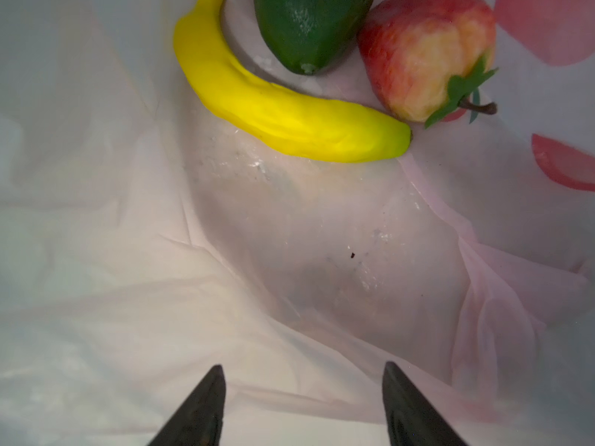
Input: Which direction should the red fruit at column 428, row 58 be nudged, left or right, to bring it sideways toward the green fruit at column 304, row 31 in the picture?
A. right
B. left
Output: B
Input: Which direction, right or left, is a sideways-moving arm going if it passes over the banana at column 285, row 116 before the red fruit at column 428, row 58?
A. right
B. left
Output: A
